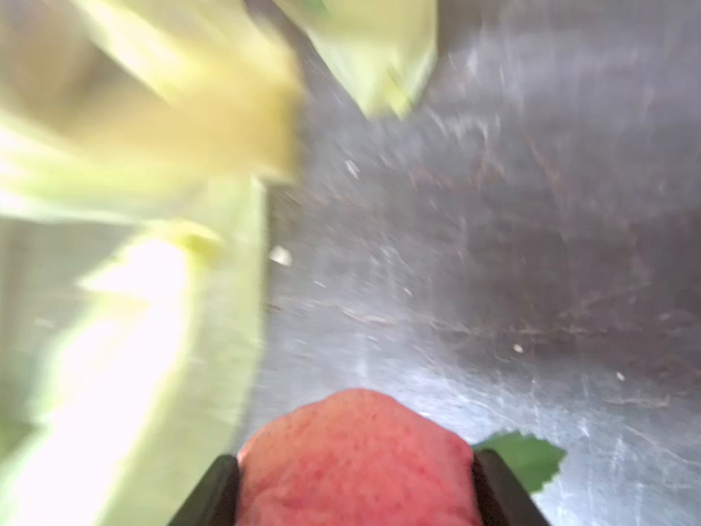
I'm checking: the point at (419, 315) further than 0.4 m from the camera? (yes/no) No.
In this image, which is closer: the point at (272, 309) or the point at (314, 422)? point at (314, 422)
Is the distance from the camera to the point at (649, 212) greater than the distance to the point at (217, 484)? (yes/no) Yes.
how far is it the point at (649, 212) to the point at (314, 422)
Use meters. 0.16
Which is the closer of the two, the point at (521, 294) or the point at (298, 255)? point at (521, 294)
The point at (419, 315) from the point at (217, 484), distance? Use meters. 0.14
